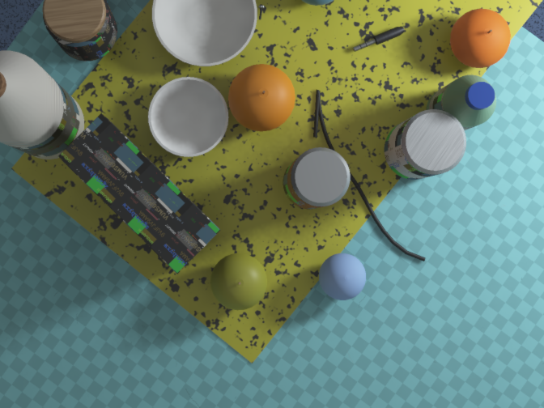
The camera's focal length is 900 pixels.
In camera coordinates, the bottle at (465, 100) has a depth of 1.010 m.
Looking through the camera, the jar at (81, 27) is about 0.994 m away.
The camera sees the can at (425, 145) at a depth of 1.018 m.
